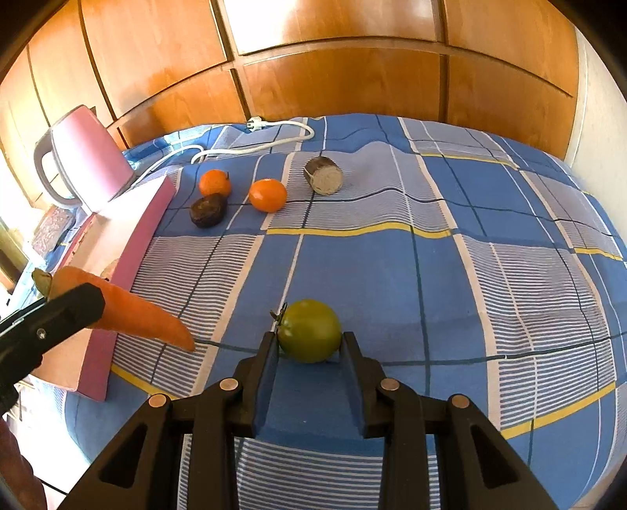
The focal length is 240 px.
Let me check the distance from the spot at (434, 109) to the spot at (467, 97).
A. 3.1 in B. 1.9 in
A
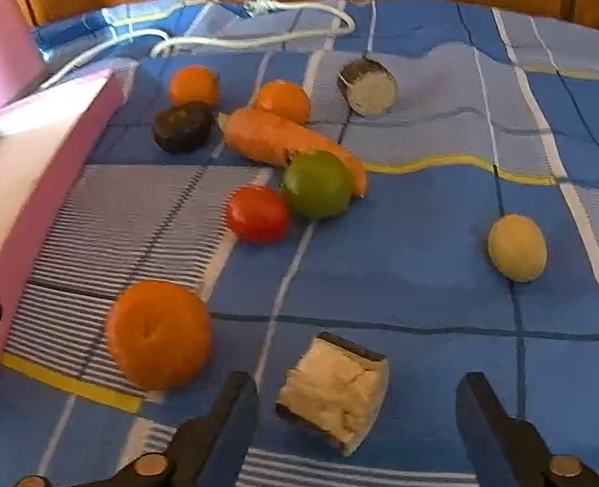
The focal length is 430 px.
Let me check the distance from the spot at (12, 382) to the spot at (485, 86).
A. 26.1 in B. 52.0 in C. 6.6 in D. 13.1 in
D
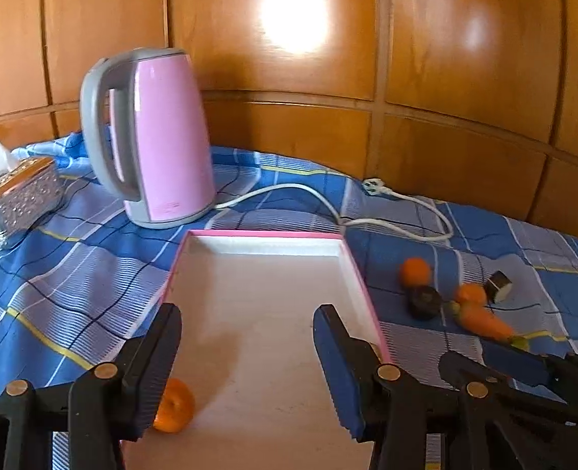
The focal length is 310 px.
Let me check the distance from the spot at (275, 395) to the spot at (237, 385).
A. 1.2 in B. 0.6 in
A
